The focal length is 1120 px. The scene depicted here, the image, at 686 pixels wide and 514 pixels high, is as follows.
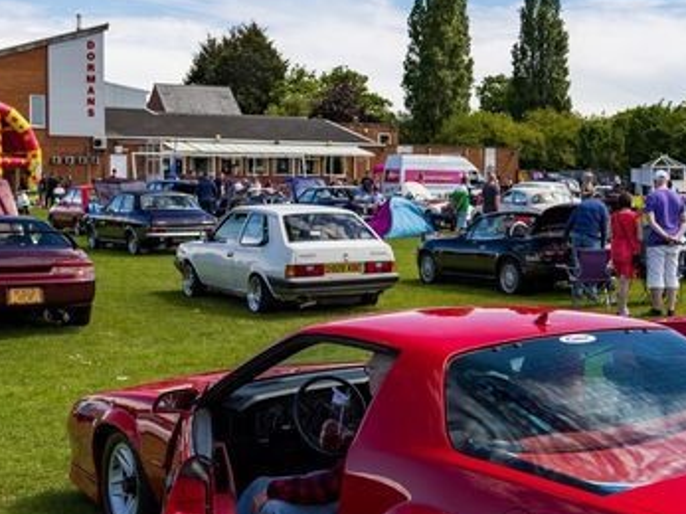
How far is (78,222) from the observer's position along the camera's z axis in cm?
3263

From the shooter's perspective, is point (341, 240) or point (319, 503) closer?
point (319, 503)

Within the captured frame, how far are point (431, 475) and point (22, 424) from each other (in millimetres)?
5549

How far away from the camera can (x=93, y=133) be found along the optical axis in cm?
5948

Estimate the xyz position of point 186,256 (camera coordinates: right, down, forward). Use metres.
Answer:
(-2.28, -0.01, 16.82)

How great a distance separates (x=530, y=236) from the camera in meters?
16.5

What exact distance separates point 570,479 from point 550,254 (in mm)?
13121

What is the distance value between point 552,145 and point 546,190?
156 feet

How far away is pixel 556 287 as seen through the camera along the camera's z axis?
17034 mm

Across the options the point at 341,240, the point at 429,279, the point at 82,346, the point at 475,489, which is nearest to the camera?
the point at 475,489

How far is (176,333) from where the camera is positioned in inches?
530

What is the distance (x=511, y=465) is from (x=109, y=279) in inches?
648

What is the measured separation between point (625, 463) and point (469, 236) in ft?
47.1

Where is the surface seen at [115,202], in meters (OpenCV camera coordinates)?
(-5.06, -1.22, 25.74)

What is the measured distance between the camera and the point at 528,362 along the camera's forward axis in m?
3.90

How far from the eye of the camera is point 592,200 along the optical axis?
1565 cm

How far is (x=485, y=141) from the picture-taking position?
79098 mm

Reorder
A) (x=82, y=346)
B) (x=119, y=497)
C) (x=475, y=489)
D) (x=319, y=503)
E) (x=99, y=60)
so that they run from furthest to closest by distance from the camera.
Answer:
1. (x=99, y=60)
2. (x=82, y=346)
3. (x=119, y=497)
4. (x=319, y=503)
5. (x=475, y=489)

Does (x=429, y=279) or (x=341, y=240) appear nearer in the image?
(x=341, y=240)

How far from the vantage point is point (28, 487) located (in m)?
6.78

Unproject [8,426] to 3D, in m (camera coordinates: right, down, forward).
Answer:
(-2.42, 1.24, 8.42)

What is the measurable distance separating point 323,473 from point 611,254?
32.2ft
